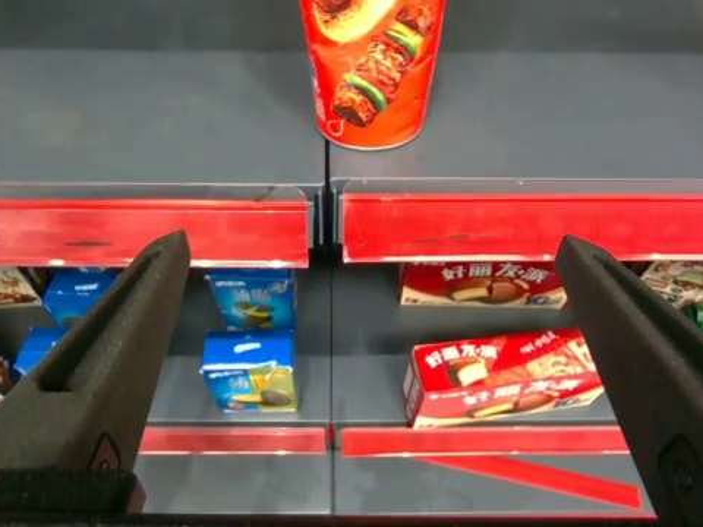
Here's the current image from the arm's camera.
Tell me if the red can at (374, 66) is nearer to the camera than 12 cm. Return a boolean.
false
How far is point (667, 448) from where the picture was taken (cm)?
8.2
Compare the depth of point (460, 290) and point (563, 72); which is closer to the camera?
point (563, 72)
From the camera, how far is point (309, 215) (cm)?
25.5
